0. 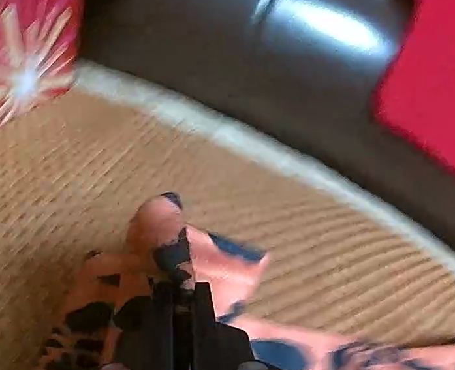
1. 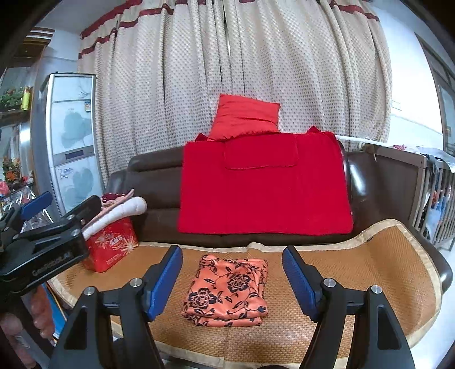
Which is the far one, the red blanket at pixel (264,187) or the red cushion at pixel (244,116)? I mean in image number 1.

the red cushion

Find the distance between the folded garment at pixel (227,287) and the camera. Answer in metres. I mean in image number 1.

approximately 0.442 m

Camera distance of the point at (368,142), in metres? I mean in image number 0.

approximately 0.355 m

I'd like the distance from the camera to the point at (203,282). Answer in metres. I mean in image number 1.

approximately 0.449 m

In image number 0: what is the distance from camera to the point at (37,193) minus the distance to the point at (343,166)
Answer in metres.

approximately -0.134 m

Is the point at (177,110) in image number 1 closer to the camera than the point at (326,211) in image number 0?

nope

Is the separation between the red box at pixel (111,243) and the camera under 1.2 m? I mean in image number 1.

yep

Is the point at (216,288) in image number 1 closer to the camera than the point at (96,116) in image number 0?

nope

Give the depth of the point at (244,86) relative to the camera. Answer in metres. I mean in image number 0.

approximately 0.356 m

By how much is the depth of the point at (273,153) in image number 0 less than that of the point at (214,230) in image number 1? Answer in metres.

0.490 m

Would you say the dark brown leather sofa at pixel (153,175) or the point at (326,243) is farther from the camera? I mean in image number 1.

the dark brown leather sofa at pixel (153,175)

